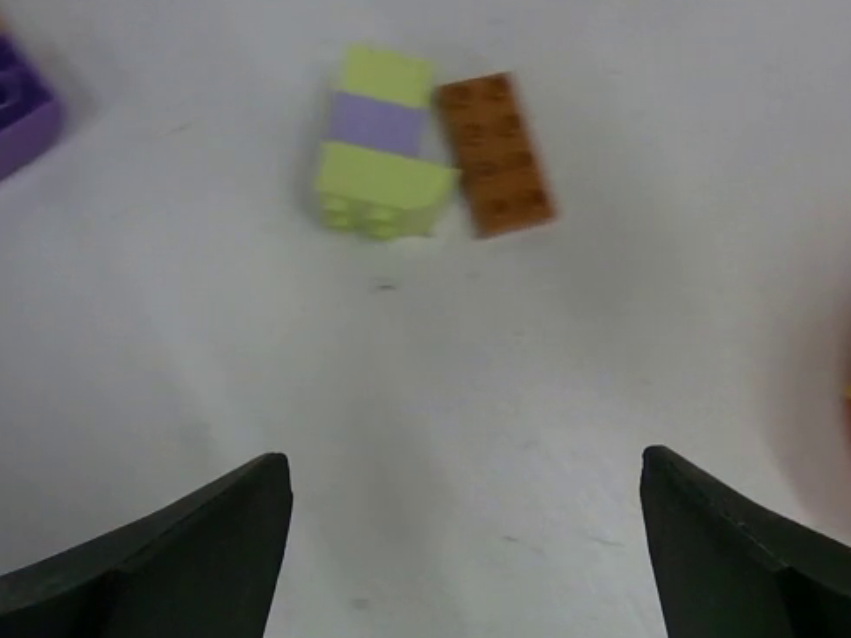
Estimate the actual length of the small pale yellow-green plastic brick at (375,74).
about 3.2 cm
Estimate the actual length of the small purple plastic brick at (379,126).
about 3.2 cm
What depth would a depth sensor at the camera report for the small purple plastic brick at (379,126)?
about 24.4 cm
